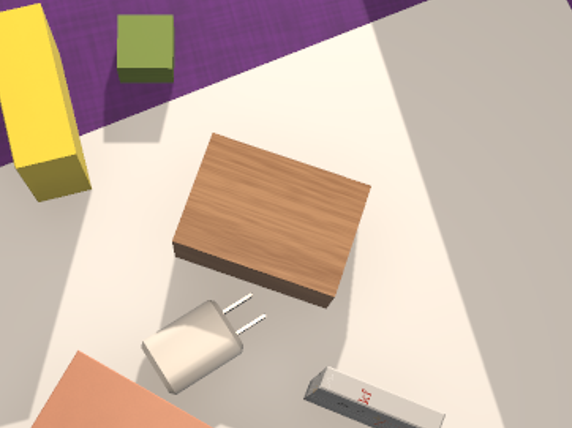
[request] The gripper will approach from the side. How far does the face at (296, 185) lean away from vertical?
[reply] ~90 deg.
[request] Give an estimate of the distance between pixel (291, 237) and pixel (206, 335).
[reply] ~6.4 cm.
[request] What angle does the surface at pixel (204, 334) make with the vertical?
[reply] ~90 deg.
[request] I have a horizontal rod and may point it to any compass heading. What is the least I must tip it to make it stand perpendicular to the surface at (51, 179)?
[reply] ~0 deg.
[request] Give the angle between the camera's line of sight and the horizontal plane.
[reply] ~74 deg.
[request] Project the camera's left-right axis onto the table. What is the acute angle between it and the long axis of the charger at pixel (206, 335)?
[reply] ~33 deg.
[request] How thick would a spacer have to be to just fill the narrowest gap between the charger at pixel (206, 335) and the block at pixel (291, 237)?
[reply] ~0.7 cm.
